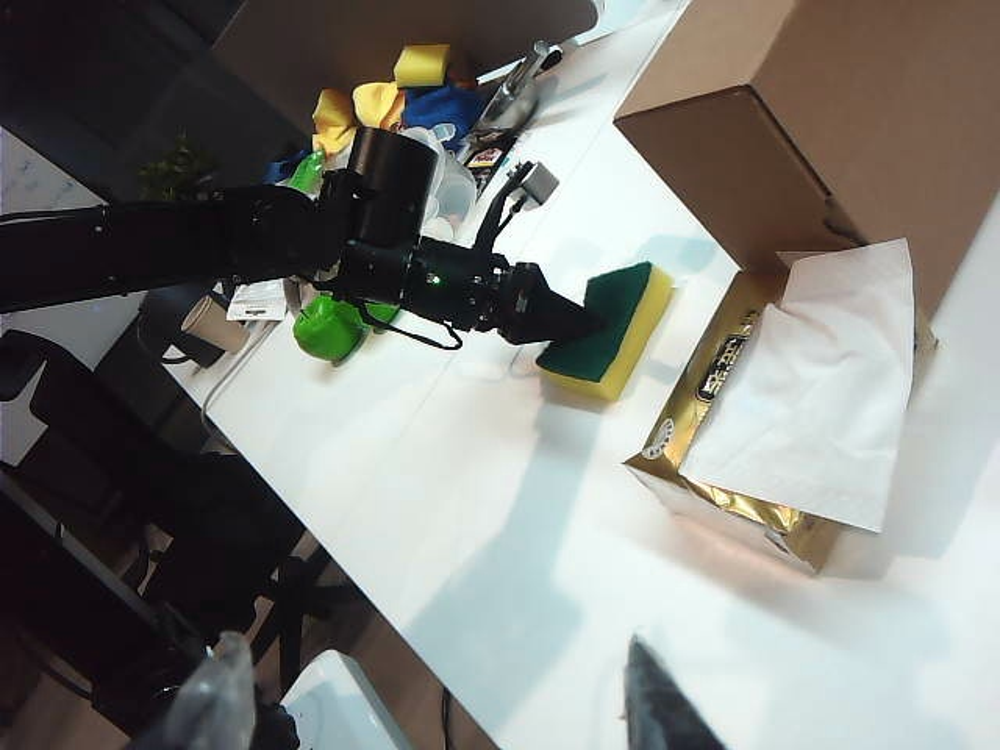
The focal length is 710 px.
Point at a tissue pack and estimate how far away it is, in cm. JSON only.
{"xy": [782, 424], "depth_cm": 32.3}
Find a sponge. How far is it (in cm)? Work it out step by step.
Position in the image: (610, 327)
Edges: (570, 389), (654, 265)
Span in pixels = √((654 − 570)² + (389 − 265)²) = 150 px
Physical span ≈ 11.0 cm
Distance = focal length × physical span ÷ span in pixels = 710 × 11.0 ÷ 150 = 52.1 cm
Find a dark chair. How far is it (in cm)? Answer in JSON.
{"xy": [158, 517], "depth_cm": 173.9}
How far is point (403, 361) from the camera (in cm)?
80.1
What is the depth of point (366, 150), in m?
0.475
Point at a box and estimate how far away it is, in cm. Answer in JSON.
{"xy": [813, 127], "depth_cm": 29.9}
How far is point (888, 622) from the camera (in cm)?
30.2
